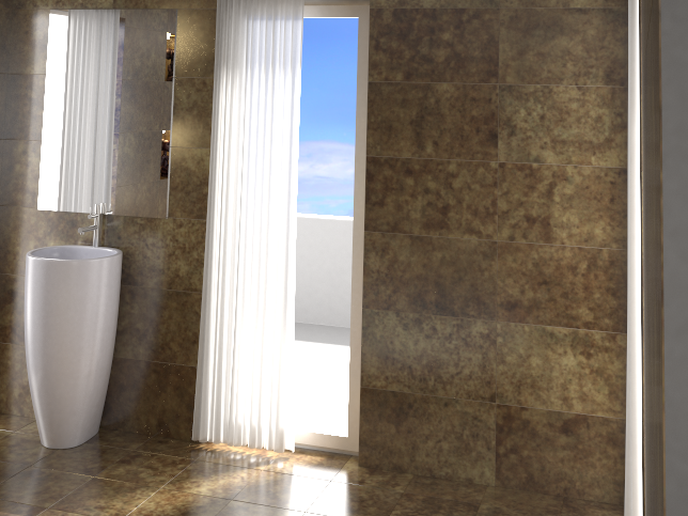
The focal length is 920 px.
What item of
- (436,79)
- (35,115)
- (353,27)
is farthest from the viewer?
(353,27)

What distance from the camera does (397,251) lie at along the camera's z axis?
4516 millimetres

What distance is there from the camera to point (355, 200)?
465cm

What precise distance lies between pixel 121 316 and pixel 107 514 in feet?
3.63

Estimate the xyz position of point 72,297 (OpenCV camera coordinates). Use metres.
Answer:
(-1.29, 0.17, 4.61)

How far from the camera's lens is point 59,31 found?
4901 millimetres

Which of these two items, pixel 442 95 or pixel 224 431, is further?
pixel 224 431

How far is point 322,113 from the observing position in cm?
1935

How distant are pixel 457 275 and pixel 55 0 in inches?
102

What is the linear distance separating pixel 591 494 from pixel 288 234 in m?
1.74

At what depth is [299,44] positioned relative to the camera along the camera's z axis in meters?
4.50

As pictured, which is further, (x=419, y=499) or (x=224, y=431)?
(x=224, y=431)

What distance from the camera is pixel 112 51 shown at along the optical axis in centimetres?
482

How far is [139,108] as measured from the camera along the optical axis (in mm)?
4816

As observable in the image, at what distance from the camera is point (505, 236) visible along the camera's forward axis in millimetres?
4351

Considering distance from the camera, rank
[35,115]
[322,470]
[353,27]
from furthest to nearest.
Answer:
1. [353,27]
2. [35,115]
3. [322,470]

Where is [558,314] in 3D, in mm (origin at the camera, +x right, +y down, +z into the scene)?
(955, 239, 4335)

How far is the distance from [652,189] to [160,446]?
4.38 m

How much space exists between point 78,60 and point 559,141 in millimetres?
2556

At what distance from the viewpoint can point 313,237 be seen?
24.3ft

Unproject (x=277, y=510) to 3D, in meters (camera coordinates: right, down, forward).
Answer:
(-0.27, 1.00, 4.26)

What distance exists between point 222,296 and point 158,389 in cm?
61

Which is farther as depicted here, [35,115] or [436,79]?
[35,115]
